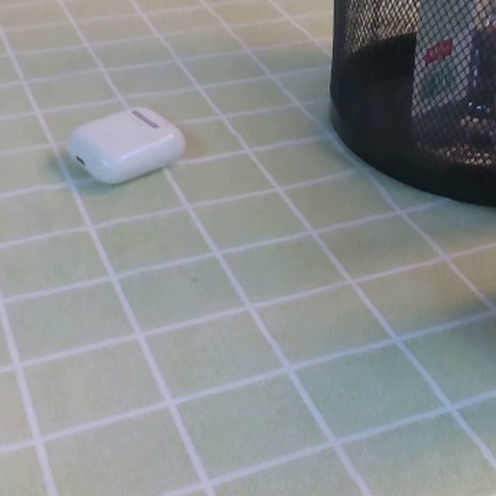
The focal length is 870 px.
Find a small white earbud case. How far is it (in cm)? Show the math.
Position in the image: (129, 143)
Edges: (76, 161), (176, 128)
Apparent span = sqrt((176 - 76)^2 + (161 - 128)^2) = 105 px
Real span ≈ 5.4 cm
Depth = focal length * real span / apparent span = 870 * 5.4 / 105 = 44.7 cm
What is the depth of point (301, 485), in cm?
29.9
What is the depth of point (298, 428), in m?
0.319
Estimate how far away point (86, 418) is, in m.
0.320
